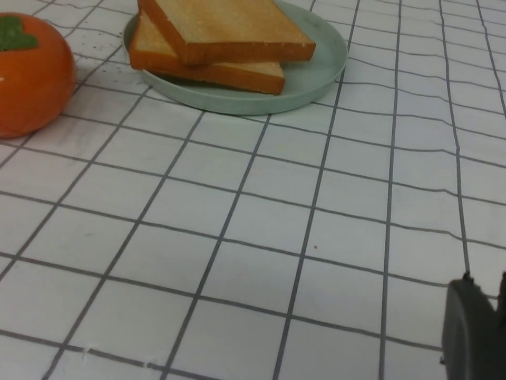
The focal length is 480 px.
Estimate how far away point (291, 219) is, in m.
0.29
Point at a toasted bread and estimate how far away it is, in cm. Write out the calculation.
Location: (216, 30)
Opposite edges: (161, 32), (302, 32)
Apparent size = 302 − 161 = 141 px
Physical size ≈ 11.3 cm
Depth = focal length × physical size ÷ apparent size = 480 × 11.3 ÷ 141 = 38.5 cm
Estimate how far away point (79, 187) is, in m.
0.29
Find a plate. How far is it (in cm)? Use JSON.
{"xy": [310, 75], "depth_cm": 40.7}
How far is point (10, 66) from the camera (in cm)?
27.6
